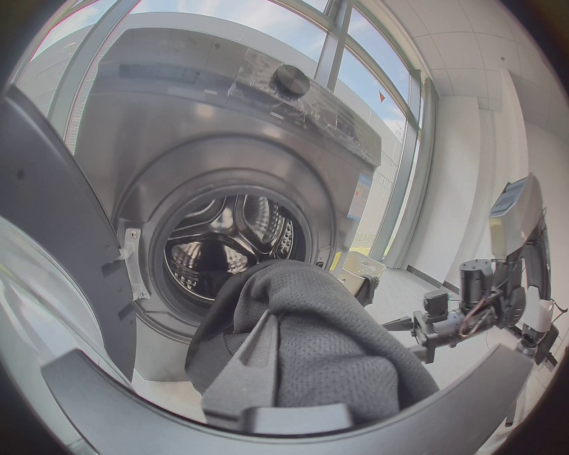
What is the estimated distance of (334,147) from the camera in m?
0.27

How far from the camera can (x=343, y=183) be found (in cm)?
31.5

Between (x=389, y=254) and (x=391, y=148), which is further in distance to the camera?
(x=389, y=254)

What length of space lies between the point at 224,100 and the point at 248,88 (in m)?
0.04

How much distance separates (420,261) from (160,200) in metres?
2.66

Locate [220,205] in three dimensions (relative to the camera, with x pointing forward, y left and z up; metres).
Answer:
(0.484, 0.212, 0.072)

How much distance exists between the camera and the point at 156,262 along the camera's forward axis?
0.20 metres

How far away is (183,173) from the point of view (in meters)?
0.18

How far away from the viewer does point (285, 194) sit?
0.872 ft

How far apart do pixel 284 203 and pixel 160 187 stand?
0.639ft

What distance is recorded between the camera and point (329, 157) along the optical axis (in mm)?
273

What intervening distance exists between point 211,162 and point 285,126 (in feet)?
0.41

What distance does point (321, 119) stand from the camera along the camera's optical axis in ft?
0.75

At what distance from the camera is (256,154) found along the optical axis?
0.22 m

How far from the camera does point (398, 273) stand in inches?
67.88

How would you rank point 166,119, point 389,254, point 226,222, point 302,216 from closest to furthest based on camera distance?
point 166,119 → point 302,216 → point 226,222 → point 389,254

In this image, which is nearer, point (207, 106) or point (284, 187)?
point (207, 106)

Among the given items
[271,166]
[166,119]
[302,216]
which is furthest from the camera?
[302,216]

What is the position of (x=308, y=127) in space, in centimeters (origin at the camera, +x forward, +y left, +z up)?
(22.8, -4.0, 16.7)

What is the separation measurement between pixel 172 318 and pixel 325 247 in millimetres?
377

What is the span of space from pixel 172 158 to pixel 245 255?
19.53 inches

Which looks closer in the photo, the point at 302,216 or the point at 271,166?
the point at 271,166

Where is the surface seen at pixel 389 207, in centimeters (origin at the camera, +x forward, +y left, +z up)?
(173.2, -135.3, 25.5)
